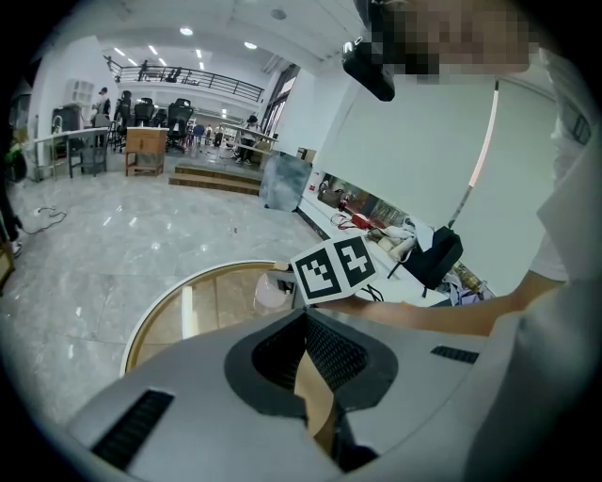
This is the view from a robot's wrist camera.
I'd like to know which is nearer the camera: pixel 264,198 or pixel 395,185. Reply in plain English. In this photo, of pixel 264,198 and pixel 395,185, the one closer to the camera is pixel 395,185.
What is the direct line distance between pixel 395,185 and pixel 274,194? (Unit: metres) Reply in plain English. The segment joining pixel 395,185 and pixel 274,194 has a length of 1.49m.
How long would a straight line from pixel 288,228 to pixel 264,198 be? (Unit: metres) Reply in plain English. Pixel 288,228 and pixel 264,198 are 0.70m apart.
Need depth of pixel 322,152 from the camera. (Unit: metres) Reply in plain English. The depth at pixel 322,152 is 1.83m.
